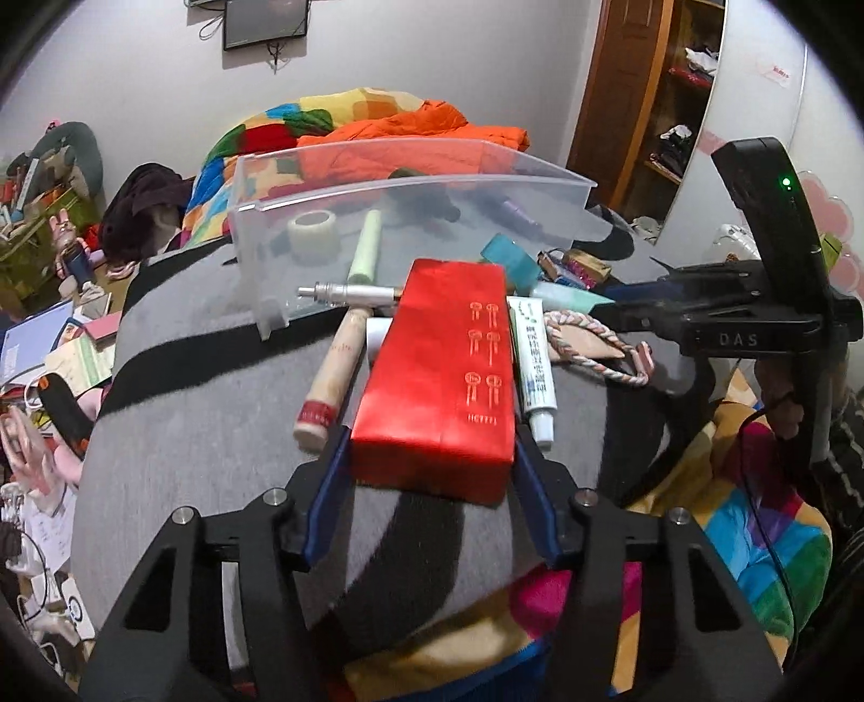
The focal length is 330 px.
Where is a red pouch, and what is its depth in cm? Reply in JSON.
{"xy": [436, 423], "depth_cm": 10.9}
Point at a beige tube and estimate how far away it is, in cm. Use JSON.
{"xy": [319, 410], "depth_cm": 12.4}
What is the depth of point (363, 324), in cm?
16.5
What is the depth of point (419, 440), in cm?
10.4
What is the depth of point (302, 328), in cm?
17.8
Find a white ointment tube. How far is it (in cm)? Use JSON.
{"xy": [526, 310], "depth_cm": 16.7}
